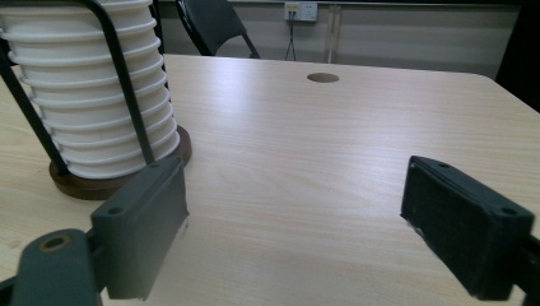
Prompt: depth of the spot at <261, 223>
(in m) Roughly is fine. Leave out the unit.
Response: 0.17

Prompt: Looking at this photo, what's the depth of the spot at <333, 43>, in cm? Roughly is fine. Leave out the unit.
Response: 149

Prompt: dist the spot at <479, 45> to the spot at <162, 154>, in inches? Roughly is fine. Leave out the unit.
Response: 66

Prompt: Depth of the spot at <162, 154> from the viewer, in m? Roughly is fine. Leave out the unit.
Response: 0.21

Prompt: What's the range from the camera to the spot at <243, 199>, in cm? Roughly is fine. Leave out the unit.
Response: 19

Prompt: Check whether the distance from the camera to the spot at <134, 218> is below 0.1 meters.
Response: Yes.

